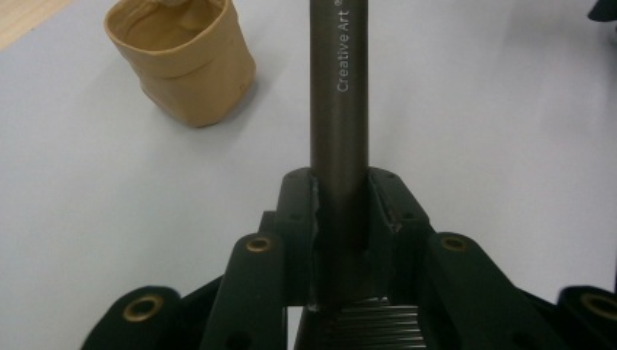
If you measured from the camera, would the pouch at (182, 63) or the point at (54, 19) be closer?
the pouch at (182, 63)
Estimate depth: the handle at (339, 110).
8.0 cm
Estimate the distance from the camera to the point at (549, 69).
29.0 cm
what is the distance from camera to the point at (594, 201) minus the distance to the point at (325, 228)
14.8 cm
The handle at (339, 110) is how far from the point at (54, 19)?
34.4 cm
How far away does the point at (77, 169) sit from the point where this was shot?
22.5 cm
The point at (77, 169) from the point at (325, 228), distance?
22.2 cm
